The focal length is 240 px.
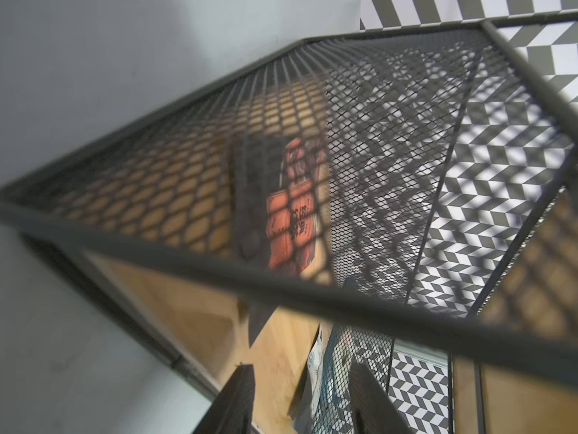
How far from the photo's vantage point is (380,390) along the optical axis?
0.240 feet

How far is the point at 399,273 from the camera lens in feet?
0.24

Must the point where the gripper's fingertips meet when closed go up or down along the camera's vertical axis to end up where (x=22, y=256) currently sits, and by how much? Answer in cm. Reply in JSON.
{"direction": "up", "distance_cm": 4.6}

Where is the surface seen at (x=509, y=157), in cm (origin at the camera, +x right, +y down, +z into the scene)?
(9.2, -2.3, 10.4)

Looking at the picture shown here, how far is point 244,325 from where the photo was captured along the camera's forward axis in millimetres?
119

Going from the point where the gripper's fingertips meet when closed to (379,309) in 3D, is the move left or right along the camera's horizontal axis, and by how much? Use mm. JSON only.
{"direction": "right", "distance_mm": 17}

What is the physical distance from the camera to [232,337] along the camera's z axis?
0.363ft

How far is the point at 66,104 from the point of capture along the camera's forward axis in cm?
4.9

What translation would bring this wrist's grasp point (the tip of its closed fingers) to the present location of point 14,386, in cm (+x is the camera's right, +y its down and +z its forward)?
(-6.1, -1.8, -4.1)

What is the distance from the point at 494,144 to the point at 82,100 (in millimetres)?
138

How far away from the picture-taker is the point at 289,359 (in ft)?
0.62

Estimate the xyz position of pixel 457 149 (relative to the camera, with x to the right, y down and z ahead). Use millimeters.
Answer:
(72, -27, 107)

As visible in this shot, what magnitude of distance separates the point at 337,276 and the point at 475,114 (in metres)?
0.09

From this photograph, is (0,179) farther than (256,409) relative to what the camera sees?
No

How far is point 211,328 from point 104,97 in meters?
0.08

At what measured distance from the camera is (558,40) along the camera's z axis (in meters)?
0.27

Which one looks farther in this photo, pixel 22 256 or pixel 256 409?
pixel 256 409

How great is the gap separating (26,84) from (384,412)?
0.10 m

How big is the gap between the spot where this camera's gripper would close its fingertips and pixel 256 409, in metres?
0.08

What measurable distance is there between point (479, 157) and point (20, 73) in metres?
0.15

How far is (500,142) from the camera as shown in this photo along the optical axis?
101mm

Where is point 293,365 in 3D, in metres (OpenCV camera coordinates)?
(0.004, 0.117, 0.200)

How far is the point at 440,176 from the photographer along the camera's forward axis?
0.251ft

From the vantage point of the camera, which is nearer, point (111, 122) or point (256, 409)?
point (111, 122)
